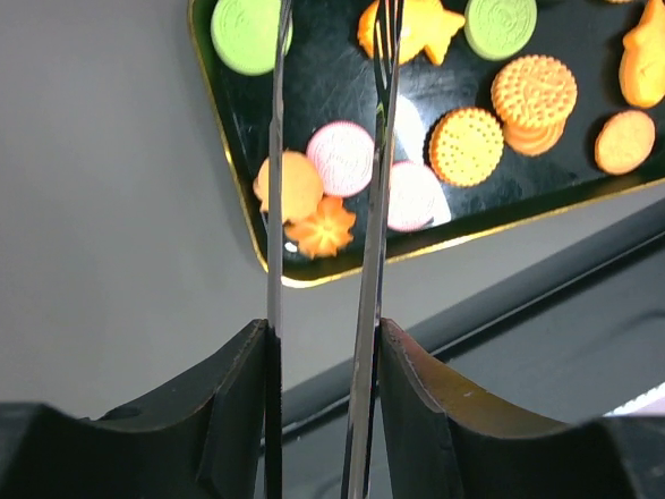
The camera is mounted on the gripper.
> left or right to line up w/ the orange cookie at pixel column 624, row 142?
right
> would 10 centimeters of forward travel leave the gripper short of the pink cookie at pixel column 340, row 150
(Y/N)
Y
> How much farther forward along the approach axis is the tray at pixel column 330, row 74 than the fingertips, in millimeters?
about 179 millimeters
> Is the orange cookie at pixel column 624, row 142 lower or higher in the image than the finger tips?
higher
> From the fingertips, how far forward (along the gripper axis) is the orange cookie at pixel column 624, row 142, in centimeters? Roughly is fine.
about 18 centimeters
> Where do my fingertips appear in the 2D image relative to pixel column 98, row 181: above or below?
below
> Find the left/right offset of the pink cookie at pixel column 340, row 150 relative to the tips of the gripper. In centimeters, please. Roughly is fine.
1 centimeter right
